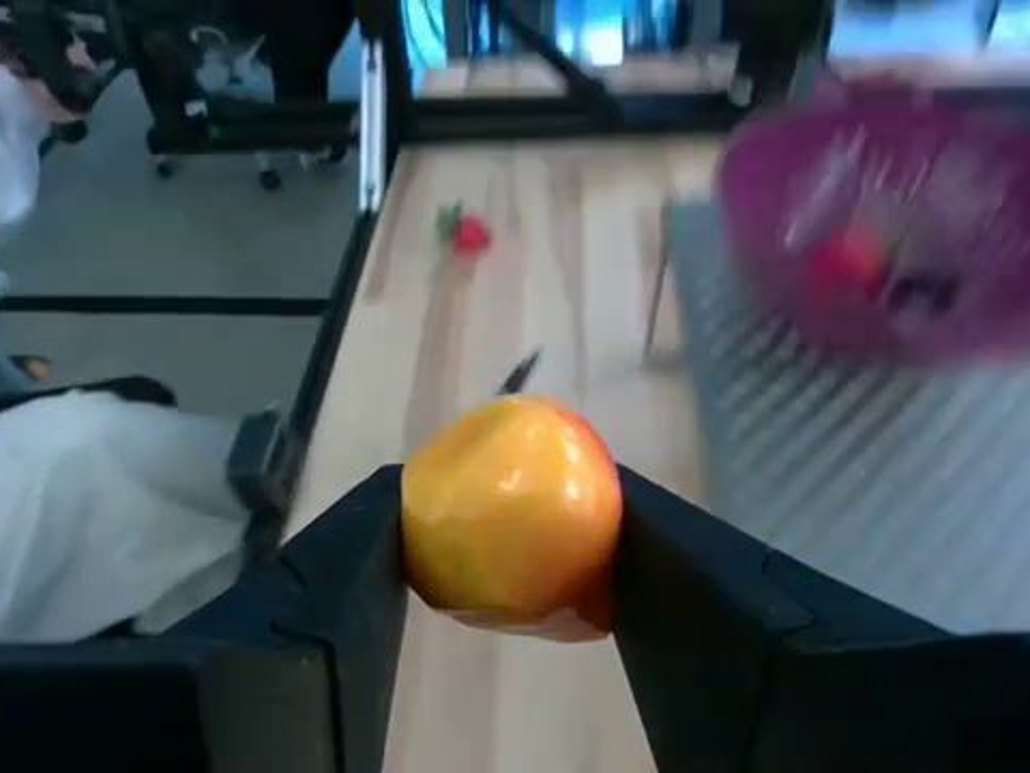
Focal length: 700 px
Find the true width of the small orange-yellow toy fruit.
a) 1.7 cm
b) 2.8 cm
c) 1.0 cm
b
